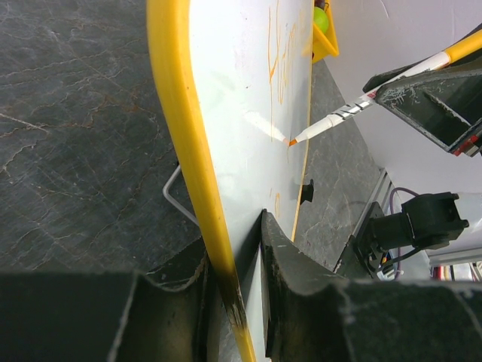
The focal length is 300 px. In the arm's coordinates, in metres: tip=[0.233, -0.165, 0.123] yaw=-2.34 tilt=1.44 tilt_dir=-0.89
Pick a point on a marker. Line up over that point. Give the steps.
Marker: pixel (468, 45)
Going straight down, the gripper lands at: (241, 220)
Gap right in the picture ≈ 0.118 m
Gap up in the picture ≈ 0.134 m
Picture right, in the arm's axes = (cos(yaw), sin(yaw)) = (cos(-2.34), sin(-2.34)) = (-0.696, -0.718)
Picture up, in the arm's axes = (-sin(yaw), cos(yaw)) = (0.718, -0.696)
Move = gap right * picture right + gap up * picture up = 0.118 * (-0.696, -0.718) + 0.134 * (0.718, -0.696) = (0.014, -0.178) m
Goal = tip + move = (0.233, -0.165) + (0.014, -0.178) = (0.247, -0.343) m
Length of the move = sqrt(0.014^2 + (-0.178)^2) = 0.179 m
Lined up already (within 0.02 m)? 0.179 >= 0.02, so no
